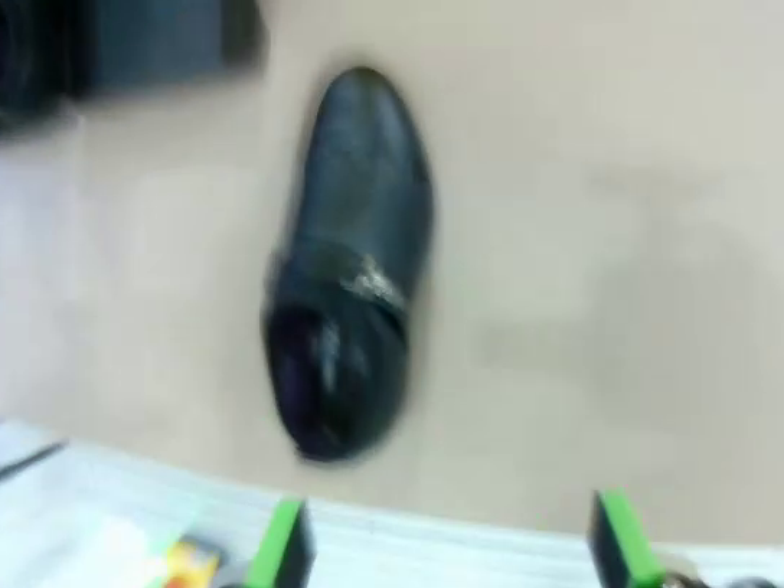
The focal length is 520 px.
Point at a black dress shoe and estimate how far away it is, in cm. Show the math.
Position in the image: (359, 231)
Edge pixels: (279, 253), (418, 277)
Span in pixels = sqrt((418 - 279)^2 + (277 - 253)^2) = 141 px
Real span ≈ 8.8 cm
Depth = focal length * real span / span in pixels = 520 * 8.8 / 141 = 32.5 cm
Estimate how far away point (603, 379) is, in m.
0.356
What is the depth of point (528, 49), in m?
0.308
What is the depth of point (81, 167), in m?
0.401
